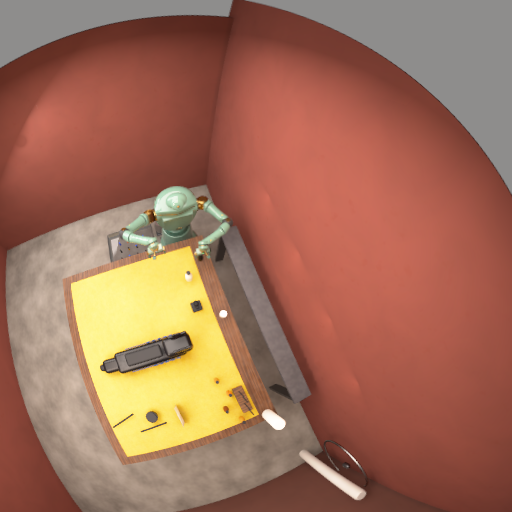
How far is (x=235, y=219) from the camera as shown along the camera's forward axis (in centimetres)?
247.6

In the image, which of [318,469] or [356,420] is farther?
[318,469]

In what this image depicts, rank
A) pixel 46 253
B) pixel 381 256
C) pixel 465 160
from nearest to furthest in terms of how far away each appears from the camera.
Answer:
1. pixel 465 160
2. pixel 381 256
3. pixel 46 253

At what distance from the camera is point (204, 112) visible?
204.8 centimetres

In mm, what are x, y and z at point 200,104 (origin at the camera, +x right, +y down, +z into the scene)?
(-586, -1600, 1929)

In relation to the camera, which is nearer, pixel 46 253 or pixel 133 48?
pixel 133 48

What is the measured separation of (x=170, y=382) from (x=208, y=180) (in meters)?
2.630

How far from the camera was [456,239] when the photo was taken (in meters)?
0.537

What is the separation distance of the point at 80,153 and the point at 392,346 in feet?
10.160

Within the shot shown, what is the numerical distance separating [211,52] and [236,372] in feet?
9.327

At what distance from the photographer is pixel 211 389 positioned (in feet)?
5.143

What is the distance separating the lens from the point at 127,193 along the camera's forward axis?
8.581 ft

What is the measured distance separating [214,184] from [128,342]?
7.151ft

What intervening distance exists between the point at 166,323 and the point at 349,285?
143.3cm

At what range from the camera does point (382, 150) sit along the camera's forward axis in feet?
2.321

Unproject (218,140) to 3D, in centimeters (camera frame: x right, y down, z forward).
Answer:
(-42.2, -130.0, 225.7)

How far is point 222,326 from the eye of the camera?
1.815 meters

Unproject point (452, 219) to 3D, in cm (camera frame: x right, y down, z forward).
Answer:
(65.8, -12.2, 53.5)

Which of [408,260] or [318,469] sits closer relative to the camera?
[408,260]

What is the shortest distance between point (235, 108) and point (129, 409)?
8.924 ft

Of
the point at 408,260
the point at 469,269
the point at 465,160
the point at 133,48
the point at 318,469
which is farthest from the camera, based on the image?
the point at 318,469

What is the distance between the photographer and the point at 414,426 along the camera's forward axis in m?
0.775

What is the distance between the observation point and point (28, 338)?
5.509ft
